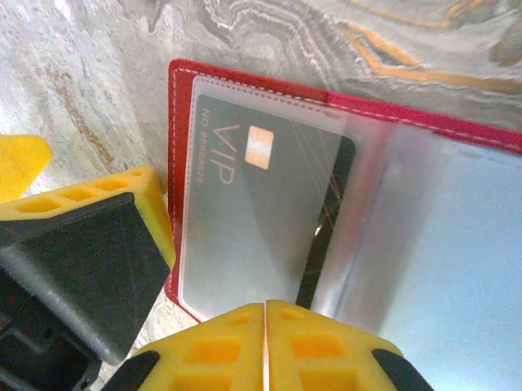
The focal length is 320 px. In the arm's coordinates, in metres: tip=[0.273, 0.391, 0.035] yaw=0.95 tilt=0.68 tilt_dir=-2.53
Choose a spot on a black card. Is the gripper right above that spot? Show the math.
Black card: at (244, 212)
Spot straight below the gripper: (294, 293)
Offset right in the image ≈ -0.019 m
Offset up in the image ≈ 0.025 m
Image right, in the arm's axes = (cos(yaw), sin(yaw)) = (cos(0.95), sin(0.95)) = (0.582, 0.813)
Image up, in the arm's axes = (-sin(yaw), cos(yaw)) = (-0.813, 0.582)
Move = offset right × image right + offset up × image up = -0.019 × (0.582, 0.813) + 0.025 × (-0.813, 0.582) = (-0.031, -0.001) m
New position = tip + move = (0.273, 0.391) + (-0.031, -0.001) = (0.242, 0.390) m
Distance to move = √((-0.031)² + (-0.001)²) = 0.031 m
Lined up (within 0.02 m)? 0.031 ≥ 0.02, so no
